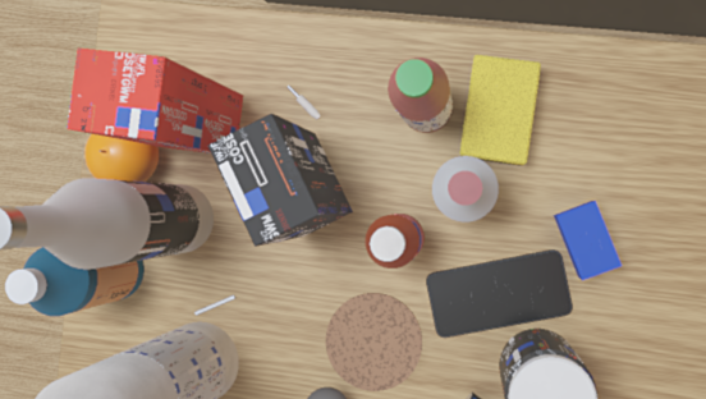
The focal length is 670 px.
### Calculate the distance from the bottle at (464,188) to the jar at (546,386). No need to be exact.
About 0.18 meters.

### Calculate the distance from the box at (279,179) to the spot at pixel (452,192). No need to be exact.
About 0.15 meters.

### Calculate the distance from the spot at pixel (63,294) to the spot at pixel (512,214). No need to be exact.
About 0.44 meters.

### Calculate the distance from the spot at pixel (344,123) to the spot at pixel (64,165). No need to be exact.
About 0.93 meters.

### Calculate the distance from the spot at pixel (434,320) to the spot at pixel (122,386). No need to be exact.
About 0.32 meters.

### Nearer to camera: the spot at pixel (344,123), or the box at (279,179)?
The box at (279,179).

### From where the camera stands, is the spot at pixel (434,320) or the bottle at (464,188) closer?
The bottle at (464,188).

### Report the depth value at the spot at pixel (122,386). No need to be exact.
About 0.53 meters.

